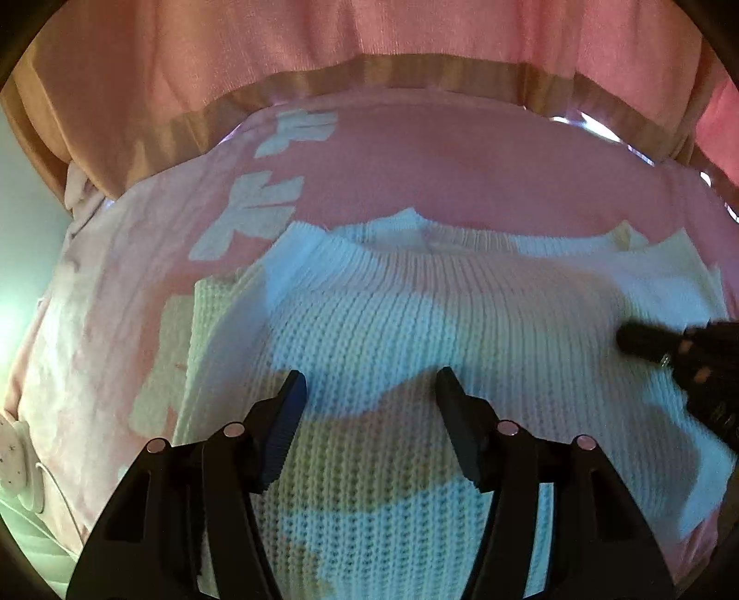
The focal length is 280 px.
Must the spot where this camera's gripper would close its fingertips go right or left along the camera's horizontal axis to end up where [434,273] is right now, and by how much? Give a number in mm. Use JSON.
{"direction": "right", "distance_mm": 38}

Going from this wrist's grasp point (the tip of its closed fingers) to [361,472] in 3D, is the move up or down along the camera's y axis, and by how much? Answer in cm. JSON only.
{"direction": "down", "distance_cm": 3.5}

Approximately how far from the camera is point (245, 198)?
23.7 cm

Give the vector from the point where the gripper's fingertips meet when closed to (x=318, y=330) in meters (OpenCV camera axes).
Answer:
(-0.024, -0.021, 0.009)

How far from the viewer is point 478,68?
9.97 inches

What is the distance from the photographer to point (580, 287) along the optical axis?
0.139 m

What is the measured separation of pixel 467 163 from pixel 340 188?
0.392 feet

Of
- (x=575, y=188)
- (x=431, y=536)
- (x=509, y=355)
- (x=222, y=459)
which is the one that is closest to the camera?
(x=222, y=459)

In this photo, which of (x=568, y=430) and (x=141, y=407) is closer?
(x=568, y=430)

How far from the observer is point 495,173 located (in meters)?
0.227

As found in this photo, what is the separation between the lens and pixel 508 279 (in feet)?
0.498

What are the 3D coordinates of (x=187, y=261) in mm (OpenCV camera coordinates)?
(-157, -36, 214)

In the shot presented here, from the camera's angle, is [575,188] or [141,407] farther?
[575,188]

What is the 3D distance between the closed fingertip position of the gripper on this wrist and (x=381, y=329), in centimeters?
2.4

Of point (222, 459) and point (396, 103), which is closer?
point (222, 459)

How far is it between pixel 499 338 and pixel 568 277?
2.85 inches

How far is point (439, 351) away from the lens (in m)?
0.129

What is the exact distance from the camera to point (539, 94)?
26.0 cm

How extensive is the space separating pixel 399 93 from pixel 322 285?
278mm

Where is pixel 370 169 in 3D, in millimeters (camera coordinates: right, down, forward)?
(3, -118, 236)

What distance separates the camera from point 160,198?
0.256 meters

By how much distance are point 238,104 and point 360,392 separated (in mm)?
347

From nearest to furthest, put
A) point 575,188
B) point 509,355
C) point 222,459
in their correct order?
point 222,459, point 509,355, point 575,188

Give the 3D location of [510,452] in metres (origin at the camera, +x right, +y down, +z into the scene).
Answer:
(0.039, 0.041, 0.064)

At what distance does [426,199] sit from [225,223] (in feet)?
0.570

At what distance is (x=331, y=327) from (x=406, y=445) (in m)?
0.066

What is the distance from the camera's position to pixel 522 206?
0.689ft
